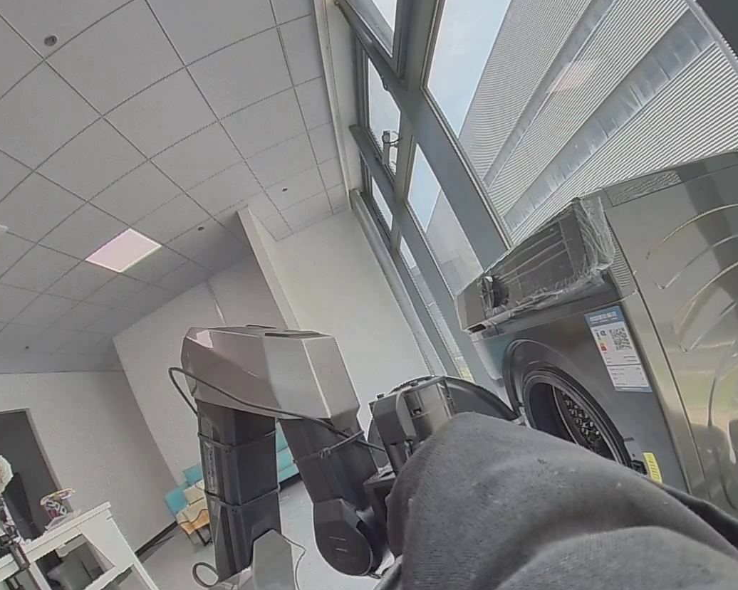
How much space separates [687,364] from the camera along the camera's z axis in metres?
0.343

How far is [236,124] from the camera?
317.7 centimetres

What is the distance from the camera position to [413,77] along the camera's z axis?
2004mm

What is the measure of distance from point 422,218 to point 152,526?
227.39 inches

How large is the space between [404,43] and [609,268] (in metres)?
1.979

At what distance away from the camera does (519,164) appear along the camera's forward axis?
146.7 centimetres

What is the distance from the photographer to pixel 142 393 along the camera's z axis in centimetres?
535.1

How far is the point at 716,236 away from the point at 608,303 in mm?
224

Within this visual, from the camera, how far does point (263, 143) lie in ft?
11.822

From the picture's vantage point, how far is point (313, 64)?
114.16 inches

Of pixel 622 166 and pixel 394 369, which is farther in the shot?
pixel 394 369

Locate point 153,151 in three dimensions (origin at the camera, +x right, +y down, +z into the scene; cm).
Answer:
(-181.1, -121.4, 293.4)

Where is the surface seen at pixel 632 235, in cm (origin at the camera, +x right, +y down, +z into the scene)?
(31.0, -8.5, 37.4)

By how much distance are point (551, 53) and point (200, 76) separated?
8.071 ft

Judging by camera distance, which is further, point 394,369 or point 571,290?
point 394,369

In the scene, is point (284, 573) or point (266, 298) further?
point (266, 298)

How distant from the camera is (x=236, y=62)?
2547mm

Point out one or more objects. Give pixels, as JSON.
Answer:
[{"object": "white table", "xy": [92, 527]}]
